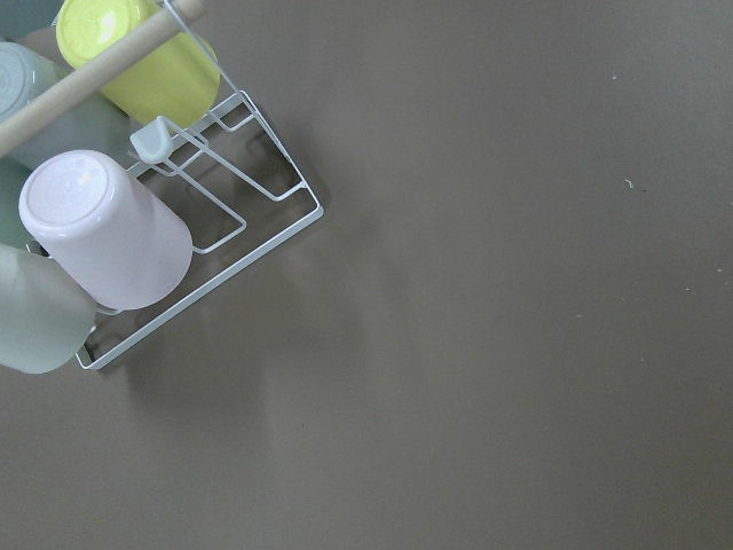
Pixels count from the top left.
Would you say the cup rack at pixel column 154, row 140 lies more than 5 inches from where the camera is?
Yes
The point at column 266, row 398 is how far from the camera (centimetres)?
40.2 centimetres
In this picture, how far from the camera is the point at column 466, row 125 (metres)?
0.420 metres
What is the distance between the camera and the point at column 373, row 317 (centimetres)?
40.1 centimetres
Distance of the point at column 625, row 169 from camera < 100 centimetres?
Yes
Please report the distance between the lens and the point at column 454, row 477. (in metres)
0.368 metres
